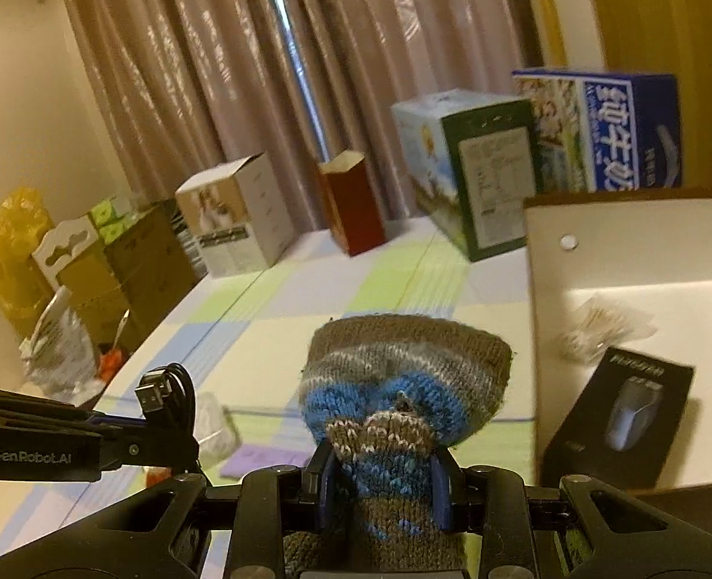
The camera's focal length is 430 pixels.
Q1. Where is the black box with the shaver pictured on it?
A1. Inside the open box on the right.

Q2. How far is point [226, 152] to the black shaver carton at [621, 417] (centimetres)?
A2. 167.5

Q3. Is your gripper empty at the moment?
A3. No, it's holding something knitted.

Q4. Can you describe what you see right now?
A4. My gripper is holding a knitted item in brown, grey and blue over a table with a checked cloth, with several boxes standing on it and curtains behind.

